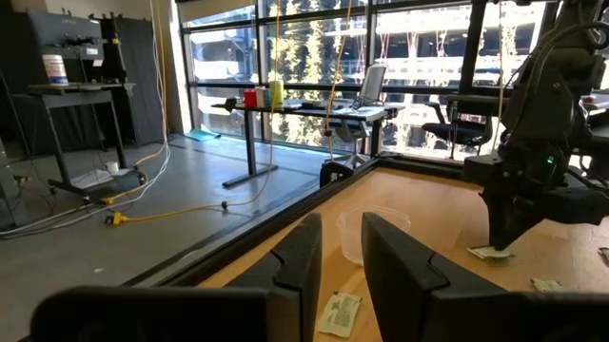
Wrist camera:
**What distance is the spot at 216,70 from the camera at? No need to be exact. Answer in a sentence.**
The spot at 216,70 has a depth from the camera of 4.4 meters.

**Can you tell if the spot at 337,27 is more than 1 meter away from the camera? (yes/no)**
yes

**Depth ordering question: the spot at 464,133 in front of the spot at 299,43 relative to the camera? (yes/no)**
yes

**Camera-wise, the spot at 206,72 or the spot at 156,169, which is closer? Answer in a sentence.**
In this photo, of the spot at 206,72 and the spot at 156,169, the one closer to the camera is the spot at 156,169.

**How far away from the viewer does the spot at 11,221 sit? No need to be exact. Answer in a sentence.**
The scene depth at the spot at 11,221 is 2.2 meters.

